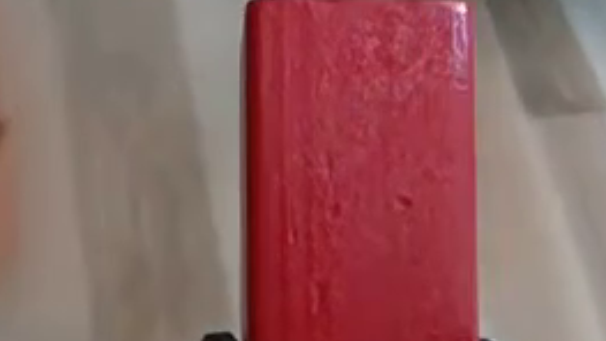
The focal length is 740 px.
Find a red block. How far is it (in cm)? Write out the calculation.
Pixel: (358, 63)
Edges: (247, 239), (475, 239)
Span in the image = 475 - 247 = 228 px
Actual span ≈ 2.8 cm
Distance = focal length · actual span / span in the image = 740 · 2.8 / 228 = 9.1 cm
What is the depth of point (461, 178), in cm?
9.1
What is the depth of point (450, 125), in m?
0.091
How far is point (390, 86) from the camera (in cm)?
9.0
